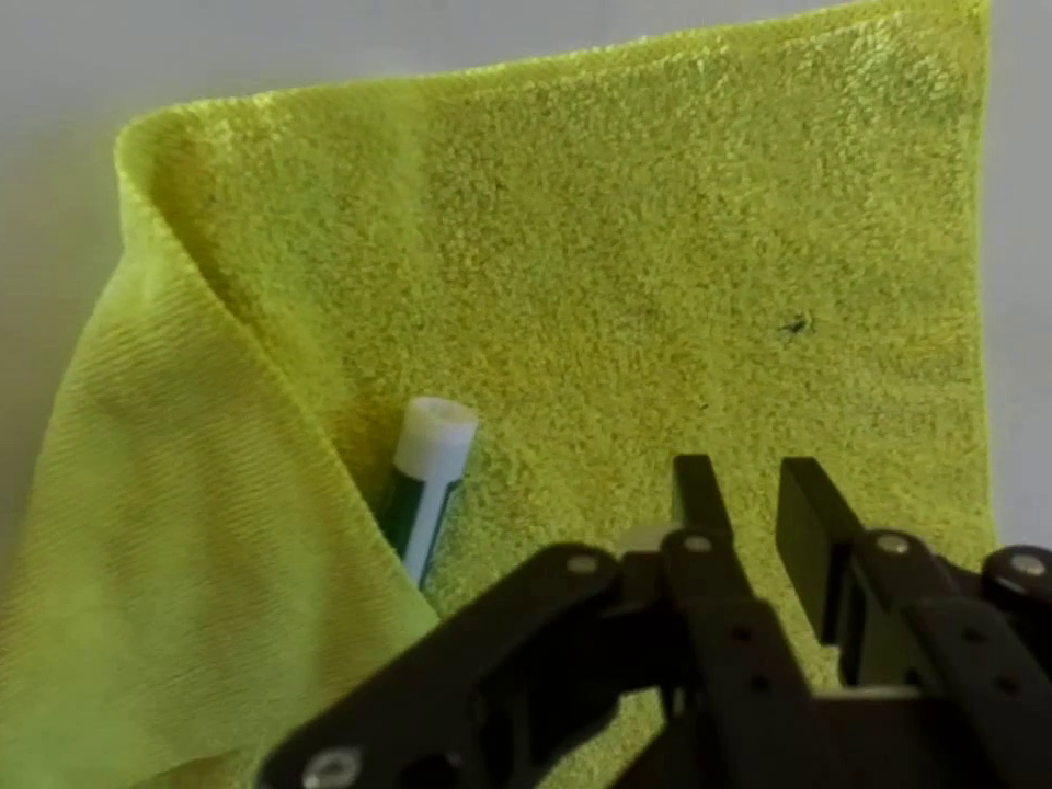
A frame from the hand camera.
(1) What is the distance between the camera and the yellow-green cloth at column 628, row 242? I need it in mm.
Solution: roughly 213 mm
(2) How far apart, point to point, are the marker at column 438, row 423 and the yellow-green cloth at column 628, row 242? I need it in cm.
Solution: roughly 6.9 cm
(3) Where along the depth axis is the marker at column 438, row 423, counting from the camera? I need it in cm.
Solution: roughly 20.6 cm
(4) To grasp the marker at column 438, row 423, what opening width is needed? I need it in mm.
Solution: roughly 16 mm
